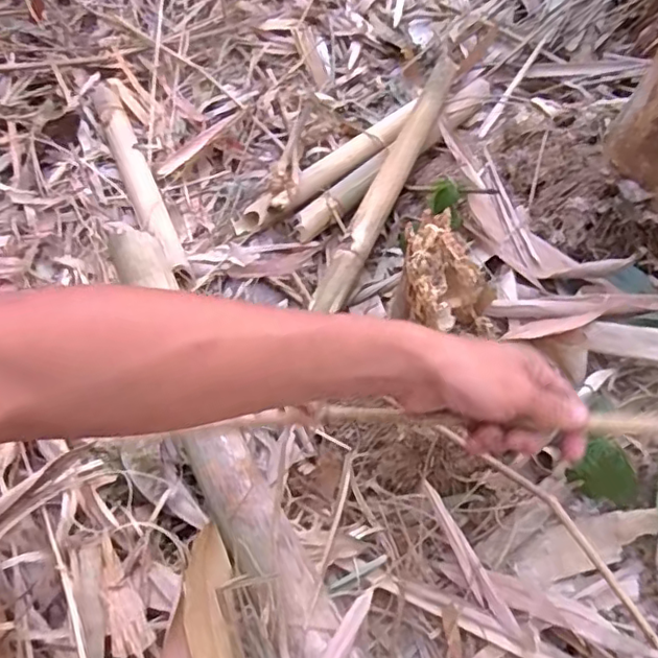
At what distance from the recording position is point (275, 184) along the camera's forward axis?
82.1 cm

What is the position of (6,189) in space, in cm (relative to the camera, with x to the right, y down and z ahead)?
(-43.3, -19.0, 83.7)

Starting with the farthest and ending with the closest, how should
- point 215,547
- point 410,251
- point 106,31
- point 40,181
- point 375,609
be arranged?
point 106,31
point 40,181
point 375,609
point 215,547
point 410,251

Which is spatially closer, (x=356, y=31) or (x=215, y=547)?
(x=215, y=547)

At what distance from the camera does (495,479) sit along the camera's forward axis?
61.0cm

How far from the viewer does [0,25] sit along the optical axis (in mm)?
943

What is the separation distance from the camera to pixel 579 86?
3.093 feet

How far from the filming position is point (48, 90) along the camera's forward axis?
94.4 cm

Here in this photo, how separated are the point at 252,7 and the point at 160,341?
988 millimetres

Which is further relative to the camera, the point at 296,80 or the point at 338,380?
the point at 296,80

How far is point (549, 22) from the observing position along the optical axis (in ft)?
3.323

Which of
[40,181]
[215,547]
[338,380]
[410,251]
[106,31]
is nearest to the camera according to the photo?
[338,380]

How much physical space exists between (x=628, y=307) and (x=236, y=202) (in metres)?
0.535

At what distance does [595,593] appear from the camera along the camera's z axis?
55.2 cm

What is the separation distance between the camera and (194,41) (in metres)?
1.037

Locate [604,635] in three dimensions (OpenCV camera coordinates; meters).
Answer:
(0.214, 0.236, 0.489)

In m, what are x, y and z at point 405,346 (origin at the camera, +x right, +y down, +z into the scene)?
(0.048, 0.010, 0.379)

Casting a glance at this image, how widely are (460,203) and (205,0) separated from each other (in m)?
0.664

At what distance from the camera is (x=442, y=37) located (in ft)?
3.450

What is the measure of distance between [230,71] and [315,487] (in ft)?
2.390

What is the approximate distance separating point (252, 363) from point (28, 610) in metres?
0.359

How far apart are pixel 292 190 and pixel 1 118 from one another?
17.32 inches

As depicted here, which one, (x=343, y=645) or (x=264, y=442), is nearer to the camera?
(x=343, y=645)
